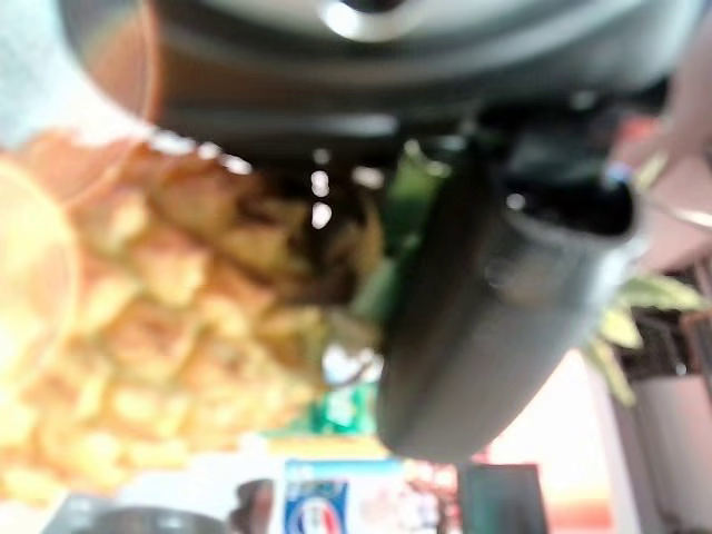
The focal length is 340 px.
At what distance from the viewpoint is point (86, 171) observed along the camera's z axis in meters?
0.07

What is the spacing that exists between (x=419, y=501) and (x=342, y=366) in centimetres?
37.2

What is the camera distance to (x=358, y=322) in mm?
72

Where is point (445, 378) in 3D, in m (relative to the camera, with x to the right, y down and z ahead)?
(0.013, 0.018, 0.061)

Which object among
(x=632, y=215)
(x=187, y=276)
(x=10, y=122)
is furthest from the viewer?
(x=10, y=122)

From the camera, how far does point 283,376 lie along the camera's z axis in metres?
0.07

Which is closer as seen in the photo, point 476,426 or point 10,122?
point 476,426

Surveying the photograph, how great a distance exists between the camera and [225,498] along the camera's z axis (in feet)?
1.22

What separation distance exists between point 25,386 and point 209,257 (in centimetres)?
4.3

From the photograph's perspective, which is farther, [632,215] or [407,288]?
[407,288]

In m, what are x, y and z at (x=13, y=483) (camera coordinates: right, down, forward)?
(-0.077, 0.044, 0.070)

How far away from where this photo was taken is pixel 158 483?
11.63 inches

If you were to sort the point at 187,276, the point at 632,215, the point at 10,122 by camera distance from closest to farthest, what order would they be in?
1. the point at 632,215
2. the point at 187,276
3. the point at 10,122

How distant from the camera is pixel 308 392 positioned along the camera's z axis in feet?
0.25

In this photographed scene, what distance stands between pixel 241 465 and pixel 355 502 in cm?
14.3

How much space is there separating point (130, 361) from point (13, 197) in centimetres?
3.9

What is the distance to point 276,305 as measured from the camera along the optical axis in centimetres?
6.9

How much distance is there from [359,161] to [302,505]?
41.3 cm

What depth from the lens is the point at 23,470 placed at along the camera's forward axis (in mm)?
71

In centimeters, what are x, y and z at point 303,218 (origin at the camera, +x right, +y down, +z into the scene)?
(-1.5, -1.3, 7.1)

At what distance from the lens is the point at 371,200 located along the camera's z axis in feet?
0.23

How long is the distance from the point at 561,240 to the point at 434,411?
0.04 metres

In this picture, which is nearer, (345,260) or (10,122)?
(345,260)
